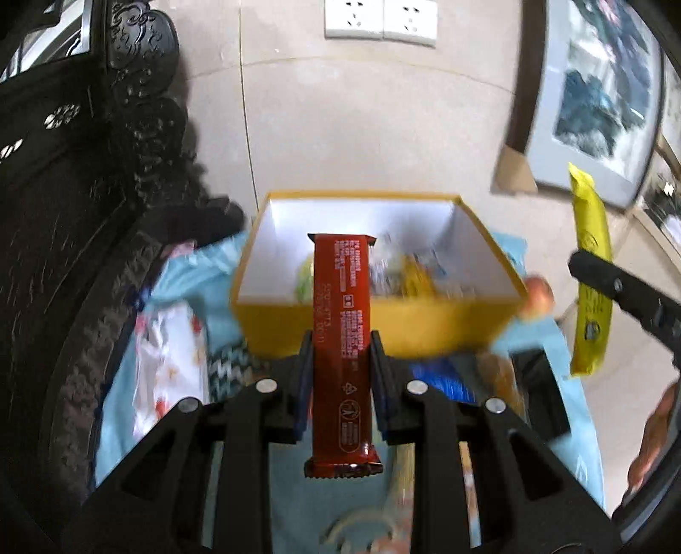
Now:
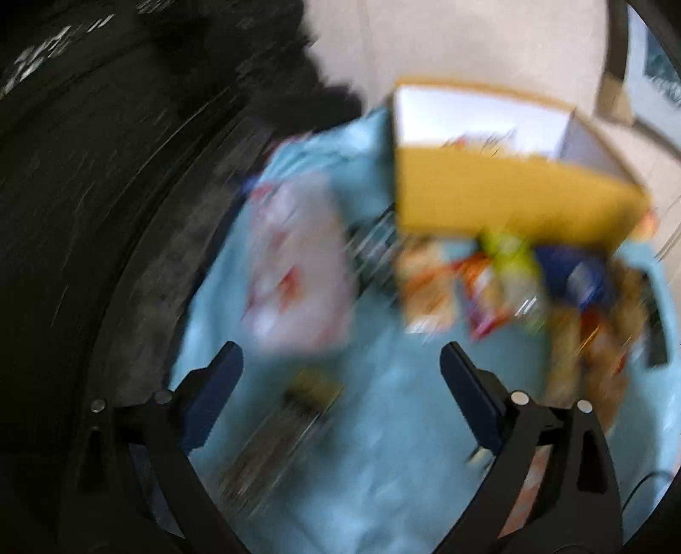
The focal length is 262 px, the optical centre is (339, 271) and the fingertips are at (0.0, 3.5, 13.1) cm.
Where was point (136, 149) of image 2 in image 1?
[50, 273]
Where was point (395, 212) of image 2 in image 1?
[247, 343]
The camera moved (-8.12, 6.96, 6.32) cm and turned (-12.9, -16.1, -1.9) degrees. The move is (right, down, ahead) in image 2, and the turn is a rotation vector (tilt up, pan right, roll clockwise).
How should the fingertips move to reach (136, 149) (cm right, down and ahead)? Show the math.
In image 1: (50, 273)
Lens distortion: too large to triangulate
Depth: about 18.5 cm
Right of the camera: about -20.8 cm
Down from the camera: about -12.5 cm
From the fingertips = (right, down, depth) - fingertips = (-20.8, -12.5, 18.5) - (0.0, 3.5, 13.1) = (-20.8, -16.0, 5.4) cm
Between the fingers? no
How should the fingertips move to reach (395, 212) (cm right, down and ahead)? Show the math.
In image 1: (247, 343)
Lens distortion: too large to triangulate
Depth: about 30.3 cm
Right of the camera: about 6.7 cm
Down from the camera: about -7.2 cm
From the fingertips = (right, down, depth) - fingertips = (6.7, -7.2, 30.3) - (0.0, 3.5, 13.1) = (6.7, -10.7, 17.2) cm
Between the fingers? no
